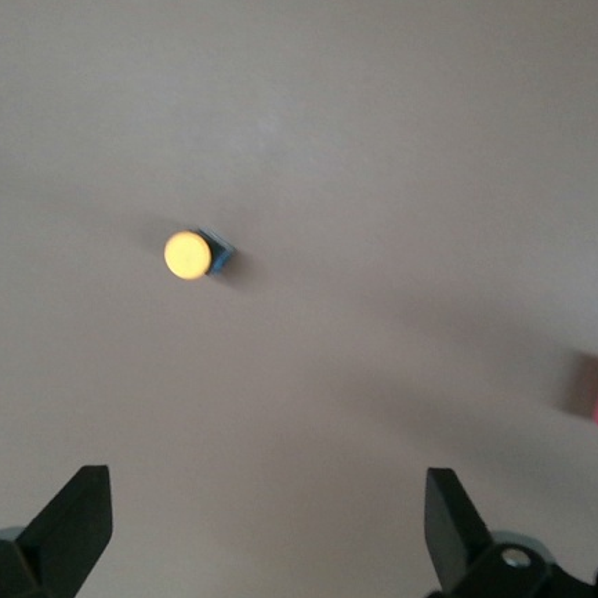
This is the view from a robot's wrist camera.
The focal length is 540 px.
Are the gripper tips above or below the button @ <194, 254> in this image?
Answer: below
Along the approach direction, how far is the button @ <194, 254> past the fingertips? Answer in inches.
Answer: 11.1in
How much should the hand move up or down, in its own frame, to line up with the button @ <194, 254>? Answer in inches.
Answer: up 2.8in
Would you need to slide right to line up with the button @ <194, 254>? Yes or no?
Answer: no
